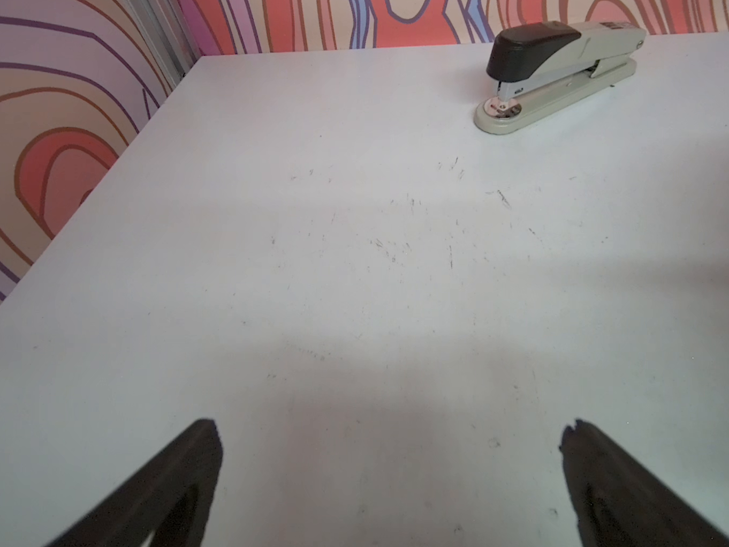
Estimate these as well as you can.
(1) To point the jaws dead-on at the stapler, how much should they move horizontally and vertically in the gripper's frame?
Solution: Move 11.1 centimeters to the right and 7.8 centimeters up.
